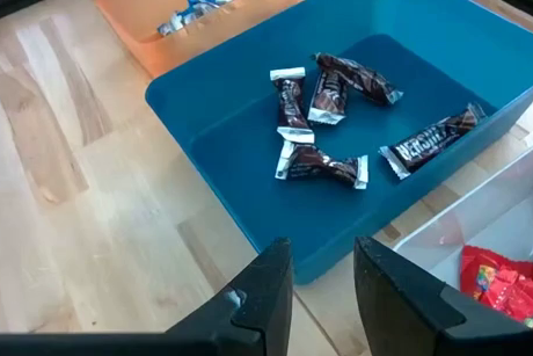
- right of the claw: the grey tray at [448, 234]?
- yes
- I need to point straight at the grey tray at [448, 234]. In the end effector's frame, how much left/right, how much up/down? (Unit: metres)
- 0.079 metres to the right, 0.045 metres down
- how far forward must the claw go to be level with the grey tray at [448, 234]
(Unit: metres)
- around 0.103 metres
